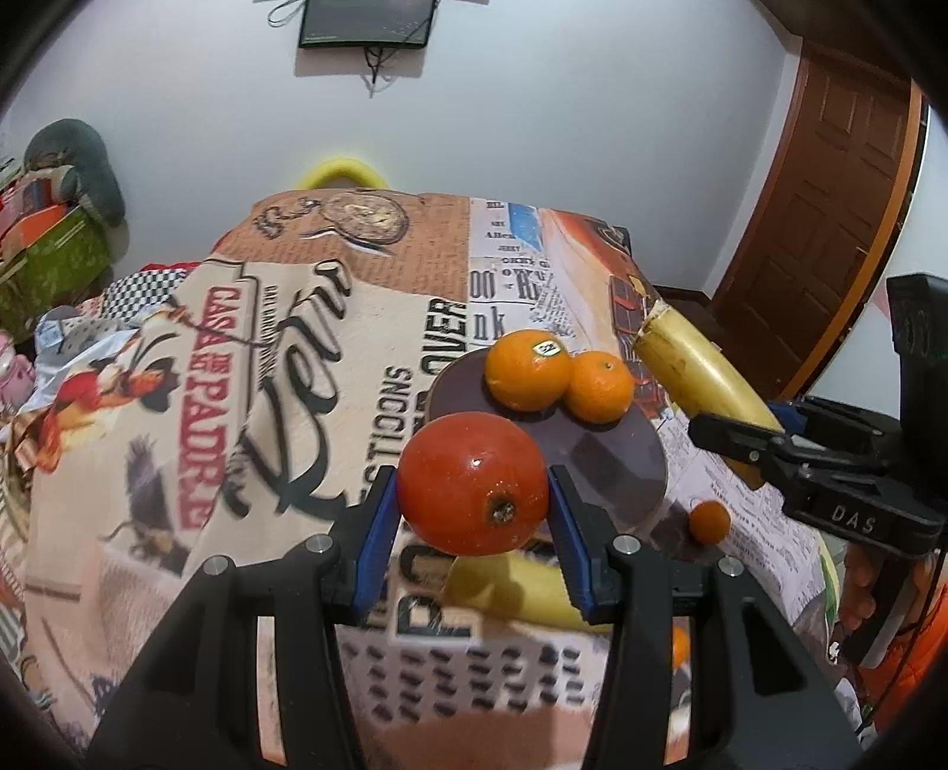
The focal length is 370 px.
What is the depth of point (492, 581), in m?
0.168
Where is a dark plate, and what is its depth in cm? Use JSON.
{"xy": [616, 468], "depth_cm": 26.5}
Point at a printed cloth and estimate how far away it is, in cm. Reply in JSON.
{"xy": [284, 367], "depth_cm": 24.8}
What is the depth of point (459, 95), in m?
0.943
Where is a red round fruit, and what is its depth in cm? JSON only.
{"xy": [472, 483], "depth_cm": 9.6}
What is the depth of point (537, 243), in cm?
50.3
